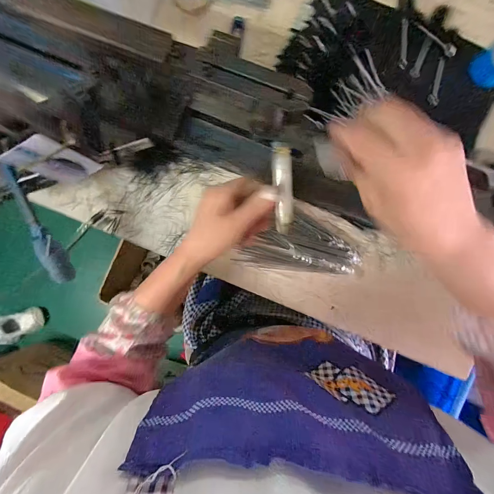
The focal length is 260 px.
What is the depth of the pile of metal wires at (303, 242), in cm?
40.1
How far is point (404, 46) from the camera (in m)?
0.389
